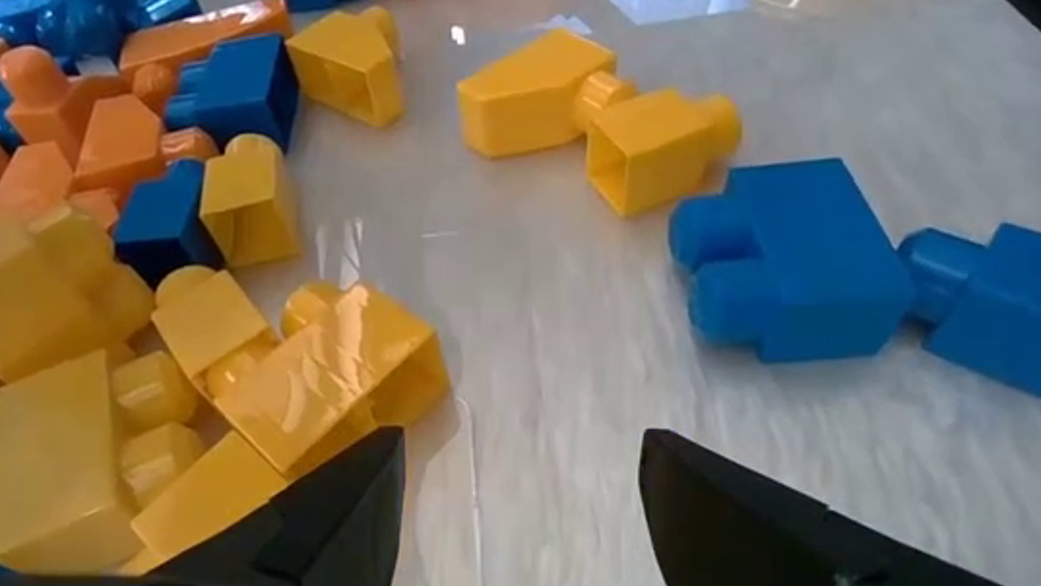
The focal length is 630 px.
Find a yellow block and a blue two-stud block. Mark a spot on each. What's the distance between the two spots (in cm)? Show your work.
Yellow block: at (346, 49), depth ≈ 31.0 cm
Blue two-stud block: at (237, 92), depth ≈ 29.9 cm
Difference in the image plane ≈ 5.6 cm
Depth difference = 31.0 - 29.9 = 1.1 cm
Straight-line distance = √(difference in the image plane² + depth difference²) = √(5.6² + 1.1²) = 5.7 cm
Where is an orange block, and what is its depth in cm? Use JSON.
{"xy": [173, 43], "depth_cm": 34.5}
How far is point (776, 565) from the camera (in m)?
0.07
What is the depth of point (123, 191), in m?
0.28
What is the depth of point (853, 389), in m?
0.20
